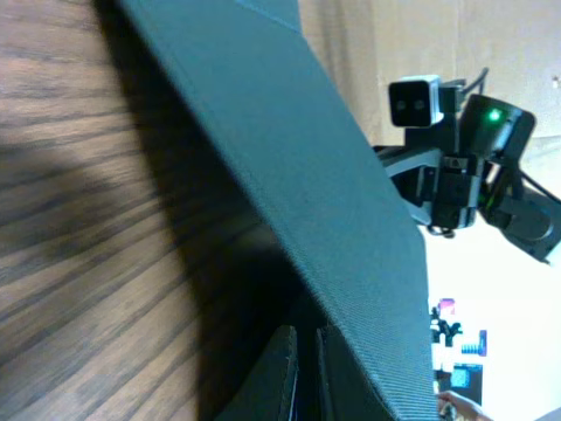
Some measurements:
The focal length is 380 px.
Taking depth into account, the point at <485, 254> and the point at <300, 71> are 88.0cm apart.
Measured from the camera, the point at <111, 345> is 10.6cm away.
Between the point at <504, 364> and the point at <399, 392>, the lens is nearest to the point at <399, 392>.
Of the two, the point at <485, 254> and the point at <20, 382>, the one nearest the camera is the point at <20, 382>.
